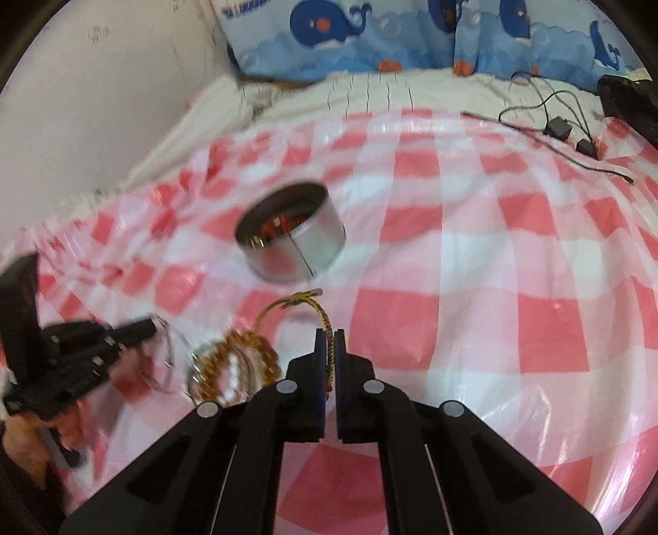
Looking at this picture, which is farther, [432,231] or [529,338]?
[432,231]

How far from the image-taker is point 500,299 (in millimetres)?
135

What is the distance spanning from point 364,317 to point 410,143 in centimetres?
28.4

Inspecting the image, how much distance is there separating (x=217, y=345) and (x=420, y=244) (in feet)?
0.591

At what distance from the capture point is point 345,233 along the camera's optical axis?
0.244 m

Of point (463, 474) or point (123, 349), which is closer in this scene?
point (463, 474)

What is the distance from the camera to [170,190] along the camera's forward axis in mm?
435

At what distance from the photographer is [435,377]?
0.409 feet

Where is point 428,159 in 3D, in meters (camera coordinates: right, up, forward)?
(0.122, 0.146, 0.274)

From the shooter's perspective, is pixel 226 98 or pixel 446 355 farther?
pixel 226 98

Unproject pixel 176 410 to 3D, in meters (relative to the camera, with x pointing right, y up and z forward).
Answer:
(-0.126, -0.110, 0.157)

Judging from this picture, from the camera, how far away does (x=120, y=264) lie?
300 mm

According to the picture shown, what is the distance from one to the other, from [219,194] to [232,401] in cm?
35.1

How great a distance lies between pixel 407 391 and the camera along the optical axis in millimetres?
126

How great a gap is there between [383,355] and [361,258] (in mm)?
92

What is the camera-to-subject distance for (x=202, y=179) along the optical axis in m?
0.435

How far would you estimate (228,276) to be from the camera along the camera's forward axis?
24.5 cm

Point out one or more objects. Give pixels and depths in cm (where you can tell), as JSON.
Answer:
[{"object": "red-checked plastic sheet", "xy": [472, 288], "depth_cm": 14.7}, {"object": "gold bangle", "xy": [324, 319]}, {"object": "thin silver bangle", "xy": [168, 361]}]
